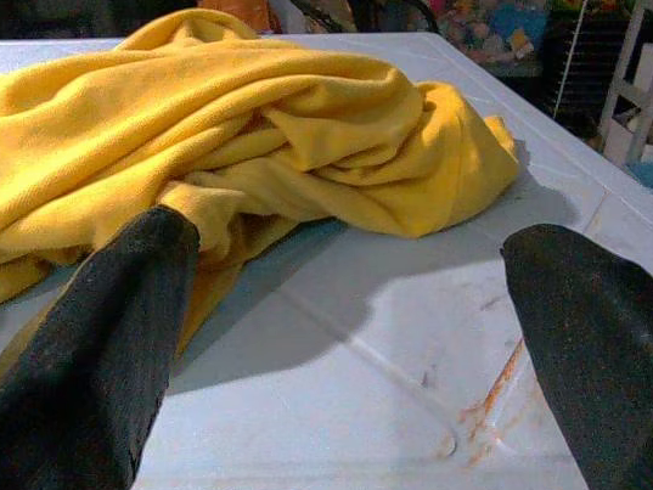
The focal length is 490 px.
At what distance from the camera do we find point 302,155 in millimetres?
213

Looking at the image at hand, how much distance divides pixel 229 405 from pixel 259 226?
8.8cm

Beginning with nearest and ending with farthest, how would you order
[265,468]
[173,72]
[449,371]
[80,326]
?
[80,326] → [265,468] → [449,371] → [173,72]

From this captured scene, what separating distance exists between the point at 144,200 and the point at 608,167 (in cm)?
30.7

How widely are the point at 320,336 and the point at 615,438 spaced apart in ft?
0.428

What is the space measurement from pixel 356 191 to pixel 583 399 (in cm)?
17.0

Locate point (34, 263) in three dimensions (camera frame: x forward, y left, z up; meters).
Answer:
(0.205, 0.124, -0.008)

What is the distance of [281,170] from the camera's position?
208mm

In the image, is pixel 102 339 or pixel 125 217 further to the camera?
pixel 125 217

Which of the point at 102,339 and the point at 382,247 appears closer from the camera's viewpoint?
the point at 102,339

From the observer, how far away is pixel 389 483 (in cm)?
14.4

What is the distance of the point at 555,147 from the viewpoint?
0.369 m

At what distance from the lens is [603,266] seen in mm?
79

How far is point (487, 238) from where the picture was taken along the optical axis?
256 millimetres

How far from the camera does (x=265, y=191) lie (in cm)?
20.5

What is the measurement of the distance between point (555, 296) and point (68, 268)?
0.673 feet

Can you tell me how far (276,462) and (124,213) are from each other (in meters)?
0.103

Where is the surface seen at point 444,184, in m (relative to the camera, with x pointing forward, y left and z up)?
(0.245, -0.058, 0.030)

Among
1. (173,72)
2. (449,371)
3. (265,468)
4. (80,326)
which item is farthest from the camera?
(173,72)

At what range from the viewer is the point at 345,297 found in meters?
0.215

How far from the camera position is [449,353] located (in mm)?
189

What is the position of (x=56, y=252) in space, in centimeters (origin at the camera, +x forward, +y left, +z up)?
(20.5, 11.5, -0.3)

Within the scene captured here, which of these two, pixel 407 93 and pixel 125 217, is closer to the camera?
pixel 125 217
